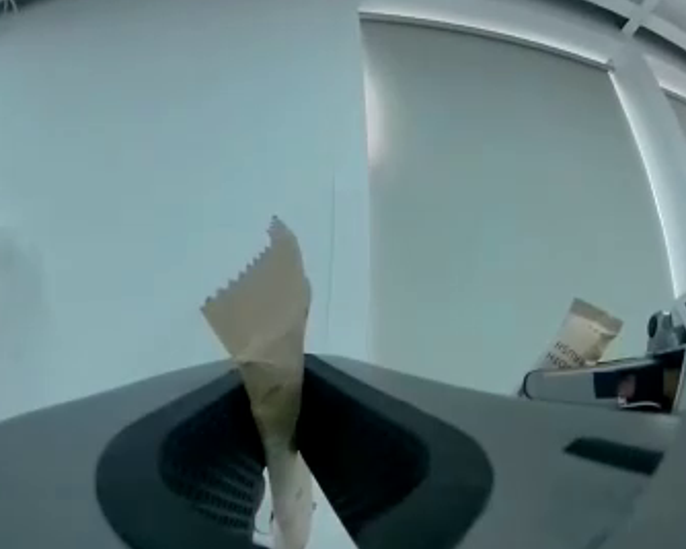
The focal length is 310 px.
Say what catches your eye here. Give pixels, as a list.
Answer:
- sleeve (270, 332)

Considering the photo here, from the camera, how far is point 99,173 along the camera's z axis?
0.732 m

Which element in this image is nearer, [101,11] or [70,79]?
[70,79]

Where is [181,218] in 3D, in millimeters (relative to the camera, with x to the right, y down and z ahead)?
(-429, -138, 744)

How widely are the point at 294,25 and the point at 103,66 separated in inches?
31.64

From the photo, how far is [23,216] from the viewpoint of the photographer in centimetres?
66.5

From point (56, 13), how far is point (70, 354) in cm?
180.9

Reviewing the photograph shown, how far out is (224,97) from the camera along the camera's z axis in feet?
2.748

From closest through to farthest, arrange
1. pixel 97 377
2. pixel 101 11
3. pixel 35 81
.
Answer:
pixel 97 377 → pixel 35 81 → pixel 101 11

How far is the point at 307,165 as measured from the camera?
0.823 meters

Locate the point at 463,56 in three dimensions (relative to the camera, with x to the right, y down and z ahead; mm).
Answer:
(622, -1000, 1237)

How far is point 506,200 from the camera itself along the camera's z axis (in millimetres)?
1098

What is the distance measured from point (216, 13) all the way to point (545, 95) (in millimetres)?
1587

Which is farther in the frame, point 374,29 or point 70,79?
point 374,29

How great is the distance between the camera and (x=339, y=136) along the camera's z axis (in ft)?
2.814

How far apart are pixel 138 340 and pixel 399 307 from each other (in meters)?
0.728

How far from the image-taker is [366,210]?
2.701ft

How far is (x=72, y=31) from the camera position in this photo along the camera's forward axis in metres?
0.821
